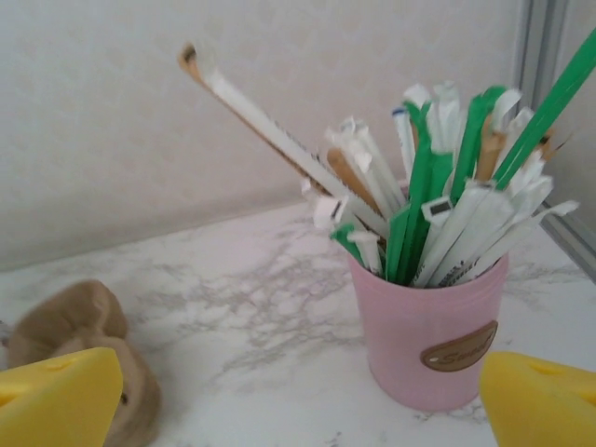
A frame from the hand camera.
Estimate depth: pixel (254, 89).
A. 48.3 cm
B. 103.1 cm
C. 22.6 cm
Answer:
A
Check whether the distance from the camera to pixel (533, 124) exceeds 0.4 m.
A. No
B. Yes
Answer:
A
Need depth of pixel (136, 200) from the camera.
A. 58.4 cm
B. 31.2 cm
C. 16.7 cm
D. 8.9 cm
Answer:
A
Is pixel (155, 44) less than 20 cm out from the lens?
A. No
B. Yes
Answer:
A
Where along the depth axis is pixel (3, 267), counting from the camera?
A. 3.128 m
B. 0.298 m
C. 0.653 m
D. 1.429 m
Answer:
C
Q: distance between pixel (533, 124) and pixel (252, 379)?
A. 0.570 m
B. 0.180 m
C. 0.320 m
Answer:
C
